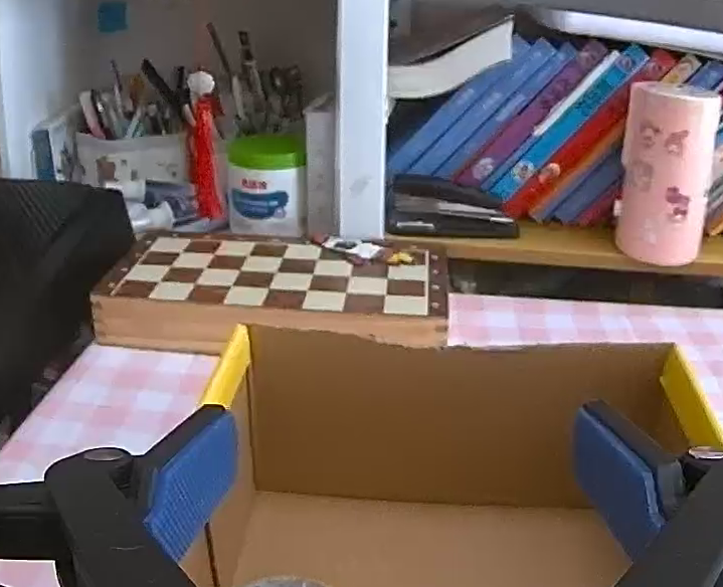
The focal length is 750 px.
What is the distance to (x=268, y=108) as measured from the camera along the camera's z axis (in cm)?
83.8

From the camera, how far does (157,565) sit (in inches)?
2.92

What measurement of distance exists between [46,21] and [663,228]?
0.726 m

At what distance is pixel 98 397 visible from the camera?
20.70 inches

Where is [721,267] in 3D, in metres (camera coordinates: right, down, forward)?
(0.354, -0.021, 0.681)

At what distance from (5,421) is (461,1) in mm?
667

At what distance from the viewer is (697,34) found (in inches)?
24.68

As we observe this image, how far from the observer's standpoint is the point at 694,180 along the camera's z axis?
0.632m

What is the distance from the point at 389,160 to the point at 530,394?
0.408 m

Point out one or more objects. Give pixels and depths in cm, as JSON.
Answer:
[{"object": "cardboard box", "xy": [456, 427], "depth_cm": 40.7}]

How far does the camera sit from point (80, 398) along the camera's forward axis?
1.715 ft

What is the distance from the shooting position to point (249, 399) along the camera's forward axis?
1.345 feet

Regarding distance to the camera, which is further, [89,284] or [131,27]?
[131,27]

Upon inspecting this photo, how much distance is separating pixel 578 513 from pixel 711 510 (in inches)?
14.60

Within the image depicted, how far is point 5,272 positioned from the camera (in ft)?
2.005

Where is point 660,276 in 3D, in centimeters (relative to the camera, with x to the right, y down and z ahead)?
(30.1, -1.4, 71.8)

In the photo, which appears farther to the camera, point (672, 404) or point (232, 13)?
point (232, 13)

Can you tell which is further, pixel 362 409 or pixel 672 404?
pixel 362 409
